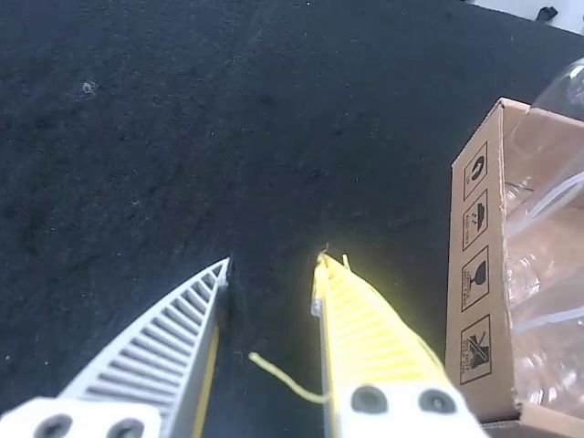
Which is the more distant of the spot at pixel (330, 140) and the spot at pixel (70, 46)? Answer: the spot at pixel (70, 46)
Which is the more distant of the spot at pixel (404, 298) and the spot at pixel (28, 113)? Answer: the spot at pixel (28, 113)
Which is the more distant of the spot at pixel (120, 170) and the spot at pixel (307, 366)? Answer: the spot at pixel (120, 170)
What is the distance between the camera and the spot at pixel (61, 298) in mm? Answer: 194 millimetres
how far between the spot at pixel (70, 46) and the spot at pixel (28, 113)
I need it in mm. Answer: 83 millimetres
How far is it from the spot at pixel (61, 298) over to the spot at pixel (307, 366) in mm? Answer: 118 millimetres
